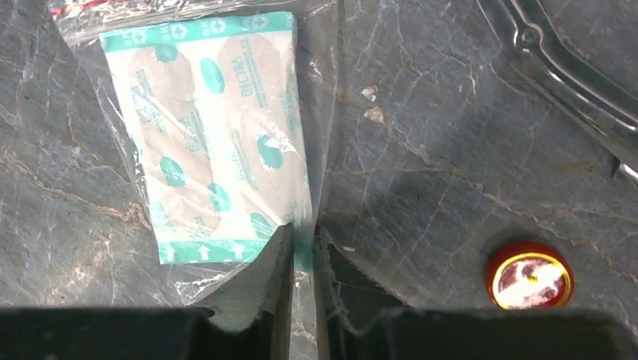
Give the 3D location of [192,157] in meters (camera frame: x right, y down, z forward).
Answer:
(-0.047, -0.008, 0.153)

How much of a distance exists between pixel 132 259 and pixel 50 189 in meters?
0.05

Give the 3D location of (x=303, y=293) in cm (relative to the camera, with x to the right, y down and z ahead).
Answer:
(-0.6, 4.4, 16.2)

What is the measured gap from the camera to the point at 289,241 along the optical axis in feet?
0.41

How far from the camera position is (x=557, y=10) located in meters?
0.12

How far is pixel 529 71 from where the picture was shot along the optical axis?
12.3 cm

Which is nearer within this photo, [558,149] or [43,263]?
[558,149]

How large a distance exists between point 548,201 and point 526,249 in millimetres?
16

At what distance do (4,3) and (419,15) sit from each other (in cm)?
15.5

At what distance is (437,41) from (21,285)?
8.37 inches

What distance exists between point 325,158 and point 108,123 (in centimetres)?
8.7

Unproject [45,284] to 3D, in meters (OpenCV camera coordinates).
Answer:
(-0.129, 0.049, 0.192)

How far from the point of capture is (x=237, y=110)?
14.5 centimetres

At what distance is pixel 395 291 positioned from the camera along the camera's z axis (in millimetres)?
154

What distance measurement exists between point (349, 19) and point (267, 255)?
0.254 feet

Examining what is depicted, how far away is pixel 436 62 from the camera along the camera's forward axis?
0.13m

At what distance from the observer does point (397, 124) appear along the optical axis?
0.452 ft

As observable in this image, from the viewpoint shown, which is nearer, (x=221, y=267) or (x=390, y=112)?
(x=390, y=112)

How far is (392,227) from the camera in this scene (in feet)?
0.48

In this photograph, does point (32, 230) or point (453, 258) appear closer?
point (453, 258)

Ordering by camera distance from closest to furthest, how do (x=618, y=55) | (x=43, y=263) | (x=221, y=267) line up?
(x=618, y=55), (x=221, y=267), (x=43, y=263)

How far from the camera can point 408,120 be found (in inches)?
5.38

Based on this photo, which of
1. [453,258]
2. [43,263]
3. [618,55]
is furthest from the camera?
[43,263]
